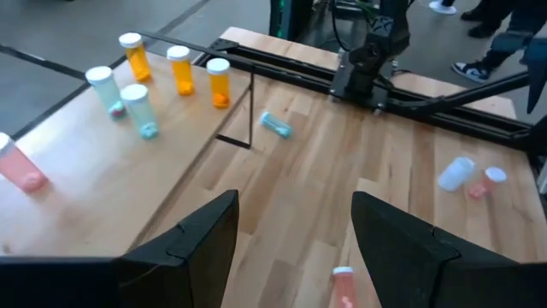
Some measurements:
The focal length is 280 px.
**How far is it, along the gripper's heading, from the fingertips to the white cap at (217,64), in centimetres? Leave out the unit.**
25

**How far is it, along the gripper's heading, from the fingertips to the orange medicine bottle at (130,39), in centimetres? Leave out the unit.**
28

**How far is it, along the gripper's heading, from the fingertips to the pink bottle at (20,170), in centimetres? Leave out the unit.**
14

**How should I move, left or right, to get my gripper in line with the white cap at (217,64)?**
left

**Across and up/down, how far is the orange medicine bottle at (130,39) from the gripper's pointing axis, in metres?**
left by 0.20, then up by 0.08

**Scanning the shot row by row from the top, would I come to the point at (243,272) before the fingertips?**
no

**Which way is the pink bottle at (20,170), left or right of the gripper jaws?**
left

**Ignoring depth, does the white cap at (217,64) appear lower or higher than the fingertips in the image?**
higher

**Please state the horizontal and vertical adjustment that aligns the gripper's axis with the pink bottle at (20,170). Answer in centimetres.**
left by 25, then down by 4

